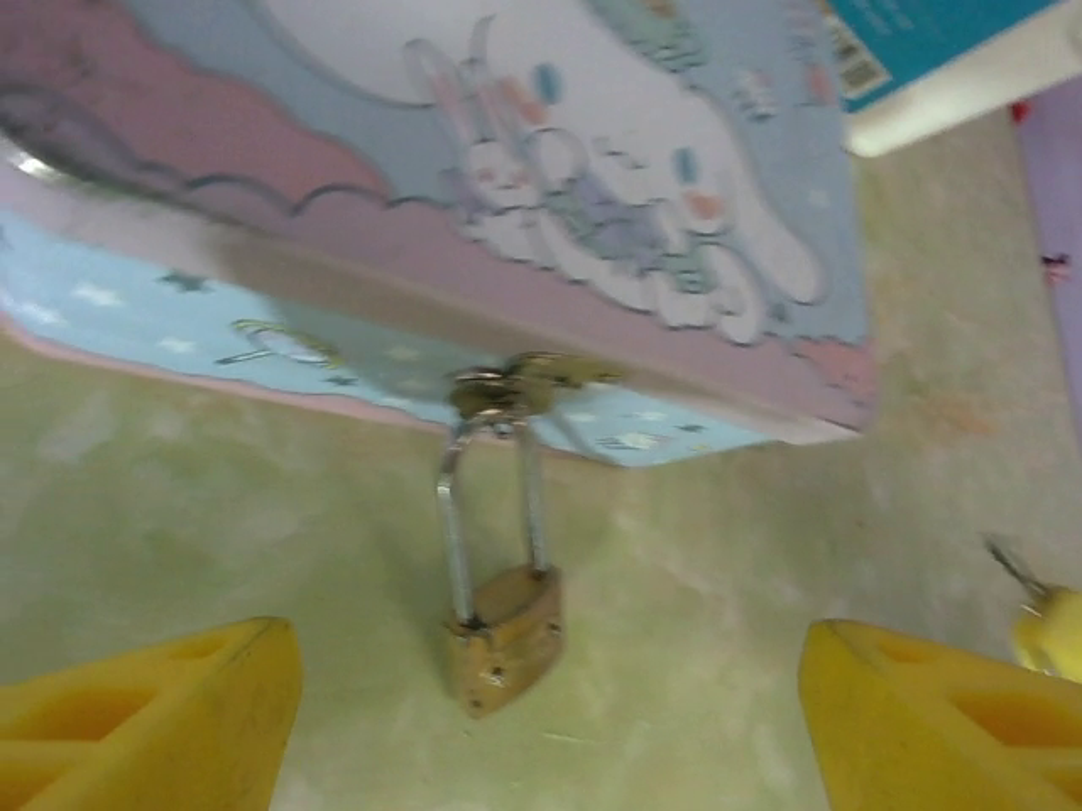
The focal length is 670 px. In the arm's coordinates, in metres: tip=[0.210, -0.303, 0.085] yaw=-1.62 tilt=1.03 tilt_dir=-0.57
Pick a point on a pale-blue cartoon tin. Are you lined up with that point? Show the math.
Pale-blue cartoon tin: at (560, 186)
Spot straight below the gripper: (347, 616)
Offset right in the image: about -0.003 m
Offset up in the image: about 0.067 m
Image right, in the arm's axes = (cos(yaw), sin(yaw)) = (cos(-1.62), sin(-1.62)) = (-0.049, -0.999)
Image up, in the arm's axes = (-sin(yaw), cos(yaw)) = (0.999, -0.049)
Move = offset right * image right + offset up * image up = -0.003 * (-0.049, -0.999) + 0.067 * (0.999, -0.049) = (0.067, 0.000) m
Target = tip + move = (0.210, -0.303) + (0.067, 0.000) = (0.277, -0.303) m
Length of the move = sqrt(0.067^2 + 0.000^2) = 0.067 m
Lined up (within 0.02 m)? 0.067 >= 0.02, so no
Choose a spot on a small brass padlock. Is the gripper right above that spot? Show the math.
Small brass padlock: at (502, 634)
Spot straight below the gripper: (347, 616)
Offset right in the image: about 0.028 m
Offset up in the image: about -0.004 m
Image right, in the arm's axes = (cos(yaw), sin(yaw)) = (cos(-1.62), sin(-1.62)) = (-0.049, -0.999)
Image up, in the arm's axes = (-sin(yaw), cos(yaw)) = (0.999, -0.049)
Move = offset right * image right + offset up * image up = 0.028 * (-0.049, -0.999) + (-0.004) * (0.999, -0.049) = (-0.005, -0.028) m
Target = tip + move = (0.210, -0.303) + (-0.005, -0.028) = (0.205, -0.331) m
Length of the move = sqrt((-0.005)^2 + (-0.028)^2) = 0.028 m
Lined up (within 0.02 m)? 0.028 >= 0.02, so no
